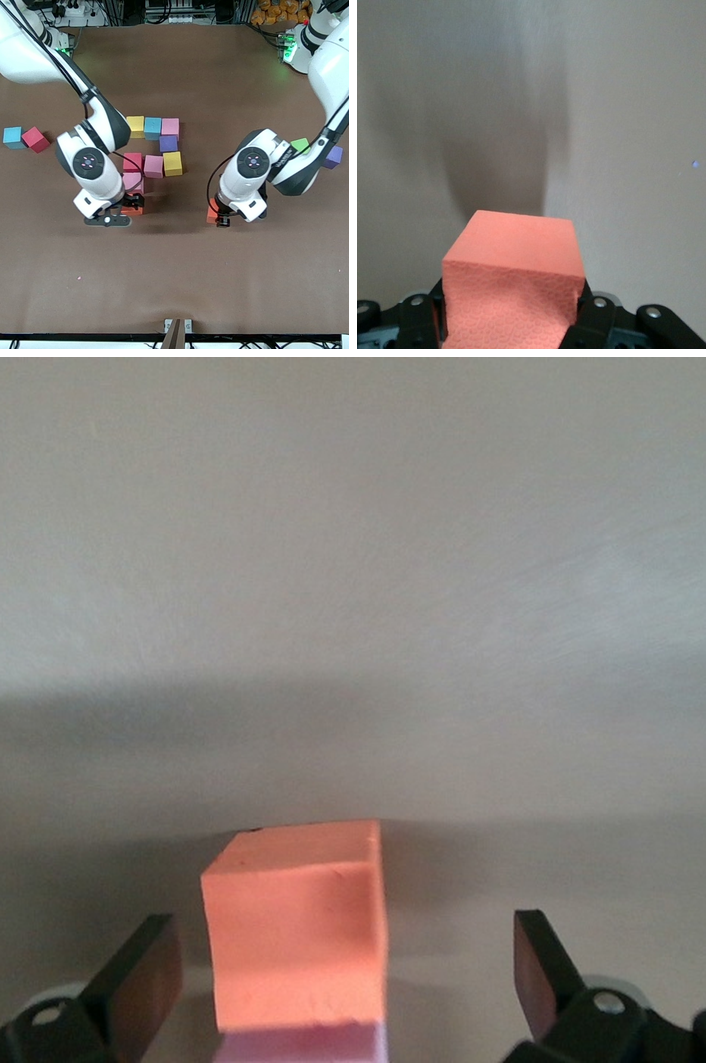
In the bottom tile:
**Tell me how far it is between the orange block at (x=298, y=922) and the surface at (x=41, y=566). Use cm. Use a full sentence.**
From the orange block at (x=298, y=922) to the surface at (x=41, y=566) it is 19.1 cm.

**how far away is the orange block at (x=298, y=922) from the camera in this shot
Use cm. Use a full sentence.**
In camera coordinates, the orange block at (x=298, y=922) has a depth of 19.9 cm.

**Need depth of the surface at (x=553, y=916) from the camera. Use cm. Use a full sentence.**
The picture puts the surface at (x=553, y=916) at a depth of 25.2 cm.

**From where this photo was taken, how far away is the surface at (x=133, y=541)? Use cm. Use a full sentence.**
In this image, the depth of the surface at (x=133, y=541) is roughly 25.4 cm.

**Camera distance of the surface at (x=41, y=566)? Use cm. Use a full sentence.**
The estimated depth of the surface at (x=41, y=566) from the camera is 25.8 cm.

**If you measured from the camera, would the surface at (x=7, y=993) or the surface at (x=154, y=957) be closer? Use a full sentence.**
Depth-wise, of the surface at (x=7, y=993) and the surface at (x=154, y=957), the nearer is the surface at (x=154, y=957).

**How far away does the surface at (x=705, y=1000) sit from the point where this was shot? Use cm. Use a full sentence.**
In camera coordinates, the surface at (x=705, y=1000) has a depth of 24.9 cm.

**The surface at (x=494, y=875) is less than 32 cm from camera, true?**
yes

